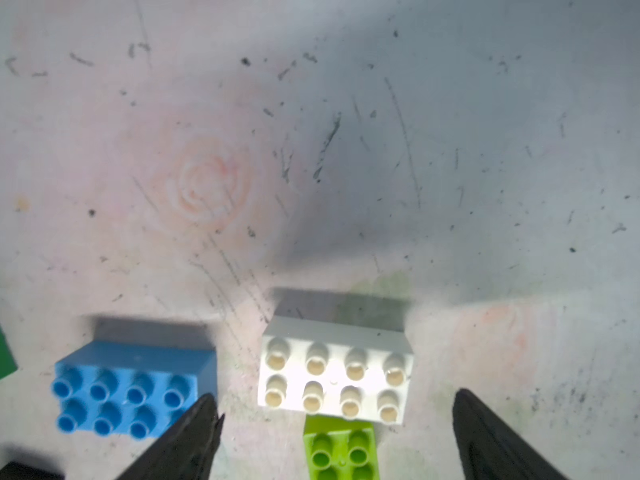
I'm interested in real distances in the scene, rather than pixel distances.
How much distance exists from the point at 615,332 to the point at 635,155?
2.93 inches

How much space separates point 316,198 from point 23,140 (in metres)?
0.139

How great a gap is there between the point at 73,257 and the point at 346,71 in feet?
0.503

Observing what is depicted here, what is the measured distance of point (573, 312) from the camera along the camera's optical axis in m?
0.120

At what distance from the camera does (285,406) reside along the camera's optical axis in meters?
0.120

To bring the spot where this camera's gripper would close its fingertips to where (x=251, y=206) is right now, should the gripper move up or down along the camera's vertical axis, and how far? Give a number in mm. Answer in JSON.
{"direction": "up", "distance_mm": 67}

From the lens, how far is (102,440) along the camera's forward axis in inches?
6.00

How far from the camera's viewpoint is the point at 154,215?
0.429ft

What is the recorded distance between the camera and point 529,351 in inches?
4.90

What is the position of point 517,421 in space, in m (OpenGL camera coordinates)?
(0.100, -0.085, -0.130)

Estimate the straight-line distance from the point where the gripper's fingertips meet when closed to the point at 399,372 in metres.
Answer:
0.035

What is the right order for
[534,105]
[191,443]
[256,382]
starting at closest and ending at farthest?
[191,443] → [534,105] → [256,382]

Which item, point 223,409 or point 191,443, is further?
point 223,409

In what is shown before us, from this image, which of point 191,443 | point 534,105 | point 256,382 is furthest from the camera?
point 256,382

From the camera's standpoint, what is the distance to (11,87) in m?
0.129

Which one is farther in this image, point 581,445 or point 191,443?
point 581,445

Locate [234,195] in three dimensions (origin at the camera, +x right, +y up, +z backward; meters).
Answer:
(-0.039, 0.019, -0.126)

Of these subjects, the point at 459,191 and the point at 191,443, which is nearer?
the point at 191,443

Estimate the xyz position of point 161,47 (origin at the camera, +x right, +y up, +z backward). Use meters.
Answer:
(-0.068, 0.077, -0.120)

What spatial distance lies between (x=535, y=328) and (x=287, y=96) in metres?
0.150

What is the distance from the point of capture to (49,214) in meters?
0.136

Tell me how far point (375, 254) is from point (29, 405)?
0.671 ft

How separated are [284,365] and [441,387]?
80 mm

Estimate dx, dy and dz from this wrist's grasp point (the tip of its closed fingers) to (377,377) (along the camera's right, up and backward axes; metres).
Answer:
(0.021, -0.002, -0.021)

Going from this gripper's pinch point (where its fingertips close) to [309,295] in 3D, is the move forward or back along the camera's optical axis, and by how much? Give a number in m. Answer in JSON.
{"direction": "forward", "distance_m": 0.037}

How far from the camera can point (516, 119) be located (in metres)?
0.111

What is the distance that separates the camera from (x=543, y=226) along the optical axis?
11.6 cm
